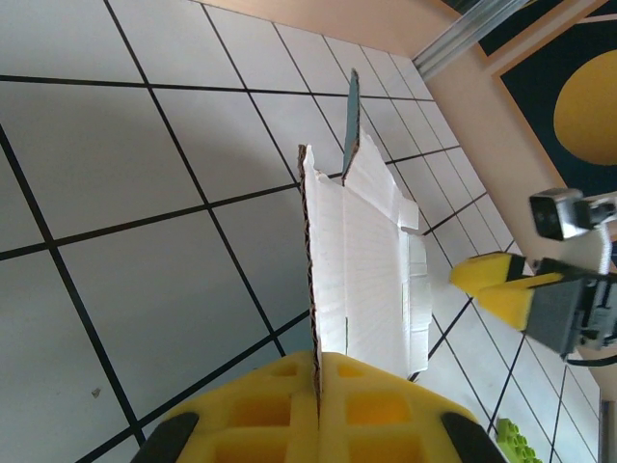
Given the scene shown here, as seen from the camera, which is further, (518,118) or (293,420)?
(518,118)

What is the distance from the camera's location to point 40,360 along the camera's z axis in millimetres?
169

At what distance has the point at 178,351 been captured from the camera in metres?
0.21

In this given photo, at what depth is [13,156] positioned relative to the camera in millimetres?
197

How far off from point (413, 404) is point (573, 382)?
69.6 centimetres

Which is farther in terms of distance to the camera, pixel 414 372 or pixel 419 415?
pixel 414 372

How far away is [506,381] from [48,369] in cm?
46.8

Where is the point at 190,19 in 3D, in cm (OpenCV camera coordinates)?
(-10.4, -19.1, 33.9)

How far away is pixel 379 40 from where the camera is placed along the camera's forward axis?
60.6 cm

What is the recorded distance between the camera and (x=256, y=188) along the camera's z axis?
307 millimetres

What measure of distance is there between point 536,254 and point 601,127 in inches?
9.44

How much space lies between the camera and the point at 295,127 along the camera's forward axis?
1.239 feet

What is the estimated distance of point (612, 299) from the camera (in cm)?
28.9

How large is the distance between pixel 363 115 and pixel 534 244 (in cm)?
45.7

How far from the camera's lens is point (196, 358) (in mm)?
217

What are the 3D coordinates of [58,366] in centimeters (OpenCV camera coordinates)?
(-11.4, 6.1, 17.3)

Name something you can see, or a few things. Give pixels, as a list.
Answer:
- card (362, 260)

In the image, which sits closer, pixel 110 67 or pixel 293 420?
pixel 293 420
